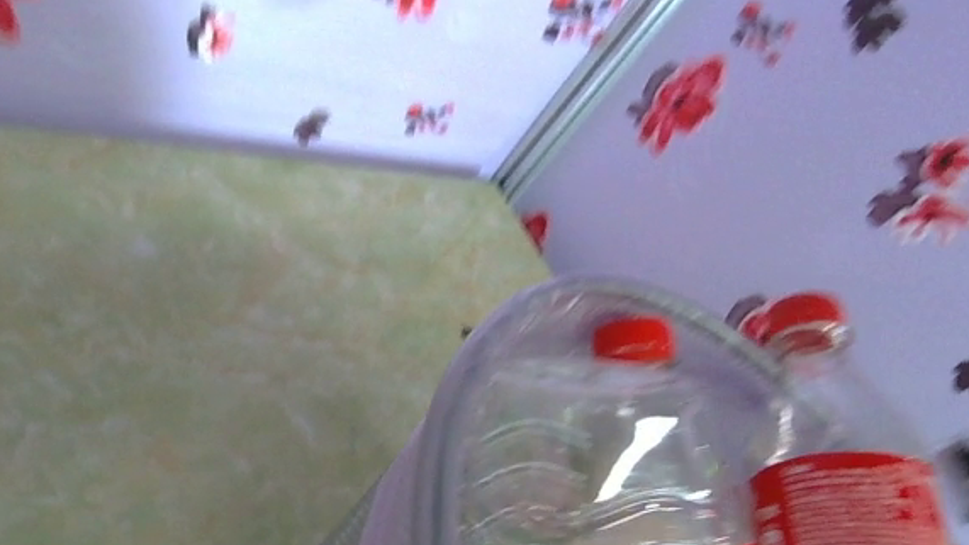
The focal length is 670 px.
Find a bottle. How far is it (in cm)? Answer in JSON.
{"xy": [840, 484], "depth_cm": 22.3}
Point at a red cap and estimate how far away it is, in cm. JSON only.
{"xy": [633, 338], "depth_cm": 24.7}
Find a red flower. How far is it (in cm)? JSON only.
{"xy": [683, 106], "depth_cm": 73.6}
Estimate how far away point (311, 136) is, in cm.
67.5
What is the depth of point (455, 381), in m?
0.176
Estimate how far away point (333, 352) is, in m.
0.535
